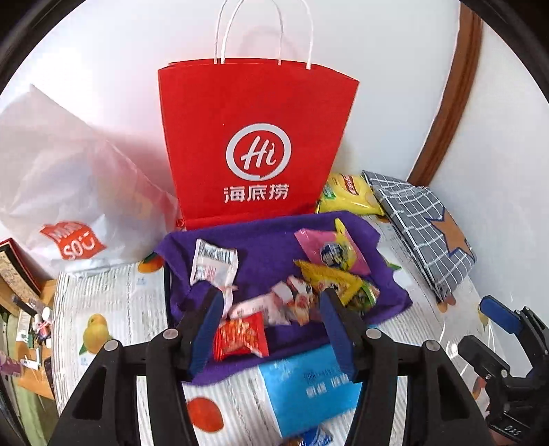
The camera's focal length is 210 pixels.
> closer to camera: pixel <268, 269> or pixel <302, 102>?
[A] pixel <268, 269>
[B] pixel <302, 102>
[B] pixel <302, 102>
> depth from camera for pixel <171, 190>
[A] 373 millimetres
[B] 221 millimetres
[A] 373 millimetres
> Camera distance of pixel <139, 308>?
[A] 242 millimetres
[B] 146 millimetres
[A] 242 millimetres
